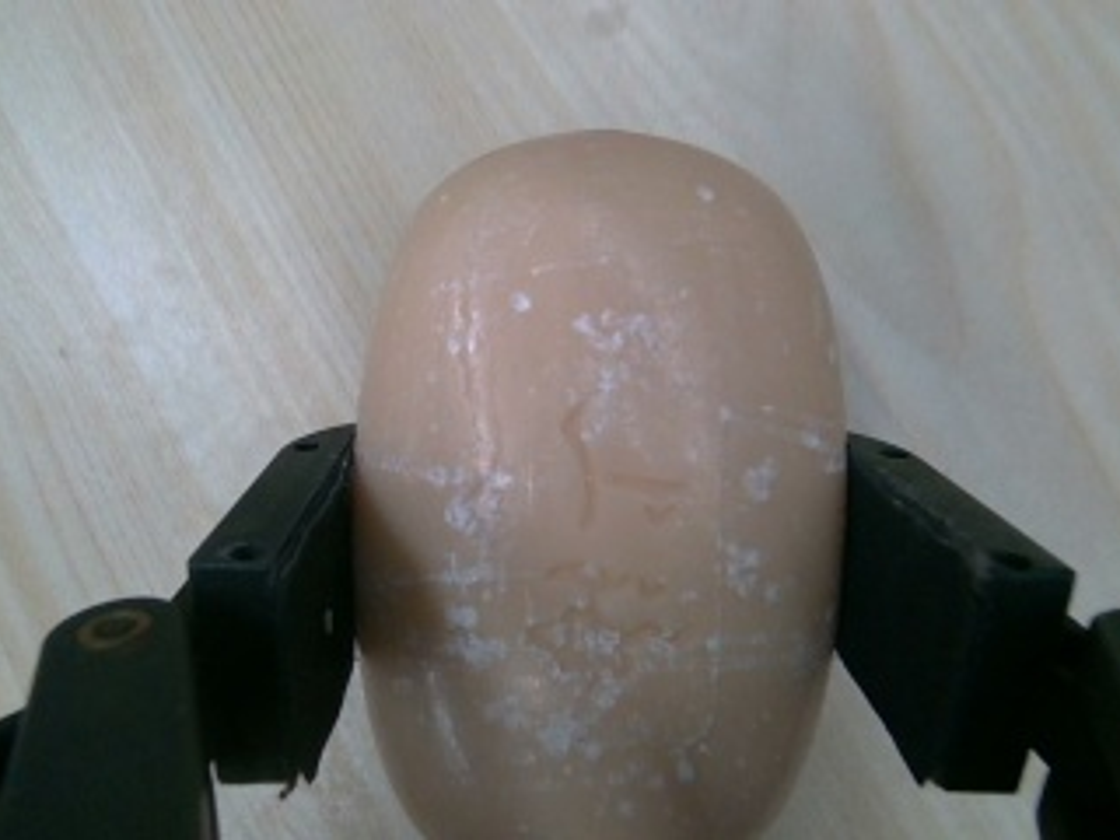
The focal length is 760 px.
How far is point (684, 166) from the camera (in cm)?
7.6
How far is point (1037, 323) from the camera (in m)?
0.141
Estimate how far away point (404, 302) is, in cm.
7.5
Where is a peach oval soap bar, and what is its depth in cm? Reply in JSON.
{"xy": [600, 446], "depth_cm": 6.8}
